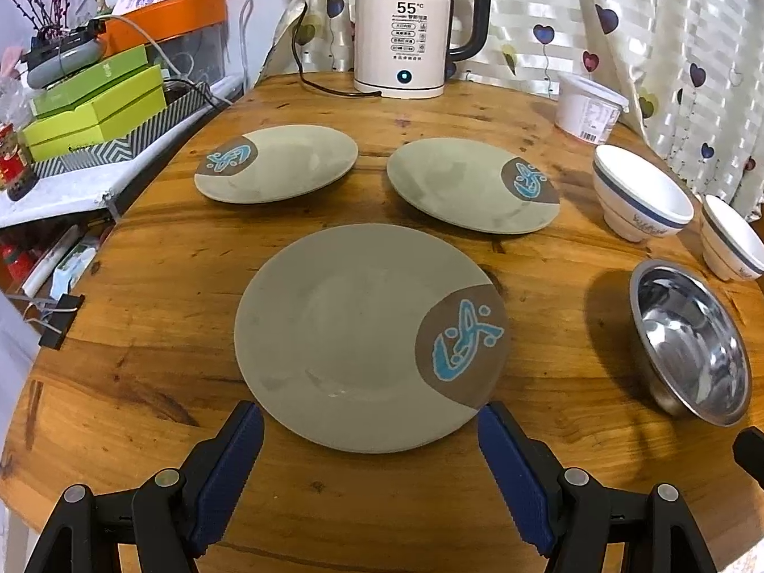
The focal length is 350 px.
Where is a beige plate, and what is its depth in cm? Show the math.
Position in the image: (371, 335)
Endpoints: (234, 338), (509, 338)
Size in the image = 509 − 234 = 275 px
Real size ≈ 14.6 cm
Depth = focal length × real size ÷ size in the image = 350 × 14.6 ÷ 275 = 18.6 cm
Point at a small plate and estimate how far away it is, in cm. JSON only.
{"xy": [277, 162], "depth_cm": 29.8}
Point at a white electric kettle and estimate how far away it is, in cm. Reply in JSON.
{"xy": [403, 55], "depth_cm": 39.0}
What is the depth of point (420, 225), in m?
0.253
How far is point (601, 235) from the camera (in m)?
0.260
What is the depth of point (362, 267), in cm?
21.7
